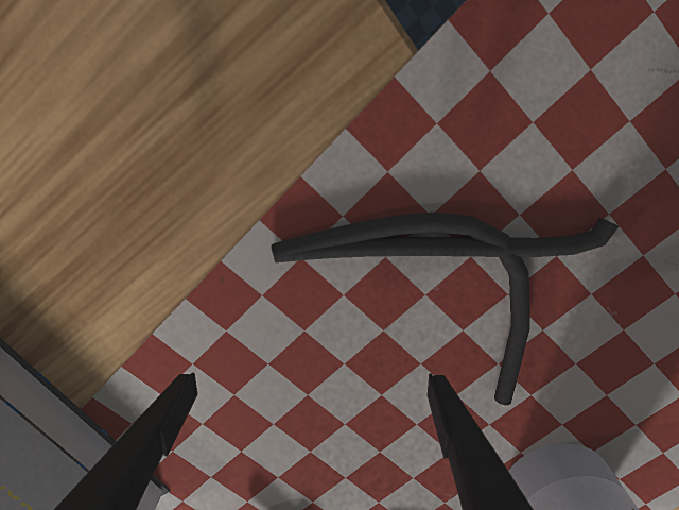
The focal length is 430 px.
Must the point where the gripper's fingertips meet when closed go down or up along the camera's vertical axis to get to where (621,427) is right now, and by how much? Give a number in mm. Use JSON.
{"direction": "down", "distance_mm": 29}

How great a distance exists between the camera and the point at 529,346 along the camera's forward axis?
0.150 metres

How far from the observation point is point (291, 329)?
5.86 inches

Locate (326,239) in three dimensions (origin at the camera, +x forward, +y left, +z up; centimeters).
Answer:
(13.0, 0.4, 0.5)

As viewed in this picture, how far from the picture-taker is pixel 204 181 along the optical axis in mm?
131

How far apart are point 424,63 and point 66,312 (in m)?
0.143

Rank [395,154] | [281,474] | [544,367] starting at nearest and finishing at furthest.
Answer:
[395,154] → [544,367] → [281,474]

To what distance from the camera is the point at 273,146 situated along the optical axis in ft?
0.416

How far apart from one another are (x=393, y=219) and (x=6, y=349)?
0.474 feet

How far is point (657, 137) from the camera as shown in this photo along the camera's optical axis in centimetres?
12.4

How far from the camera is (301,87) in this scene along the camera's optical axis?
121 mm

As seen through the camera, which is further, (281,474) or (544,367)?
(281,474)

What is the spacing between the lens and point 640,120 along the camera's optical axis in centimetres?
12.2

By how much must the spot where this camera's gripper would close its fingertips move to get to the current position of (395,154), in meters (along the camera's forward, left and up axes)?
(0.006, -0.024, 0.066)

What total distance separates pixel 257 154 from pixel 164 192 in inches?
1.26

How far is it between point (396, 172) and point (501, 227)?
3.8cm

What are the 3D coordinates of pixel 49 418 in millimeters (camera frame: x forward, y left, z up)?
(153, 105, -59)

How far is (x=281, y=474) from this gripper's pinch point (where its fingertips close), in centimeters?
7.6

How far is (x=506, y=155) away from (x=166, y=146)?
0.333 feet

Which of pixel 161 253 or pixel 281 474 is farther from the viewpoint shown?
pixel 281 474

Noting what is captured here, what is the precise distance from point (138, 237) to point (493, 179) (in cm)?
11.4

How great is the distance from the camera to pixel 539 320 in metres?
0.146

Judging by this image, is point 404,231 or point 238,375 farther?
point 238,375

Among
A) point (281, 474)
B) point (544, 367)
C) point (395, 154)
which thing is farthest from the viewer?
point (281, 474)

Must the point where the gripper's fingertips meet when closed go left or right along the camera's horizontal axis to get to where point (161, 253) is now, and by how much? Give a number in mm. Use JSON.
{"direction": "left", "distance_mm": 51}

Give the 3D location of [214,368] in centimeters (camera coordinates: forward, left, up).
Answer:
(15.5, 4.5, -4.1)

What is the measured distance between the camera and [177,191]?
13.2 centimetres
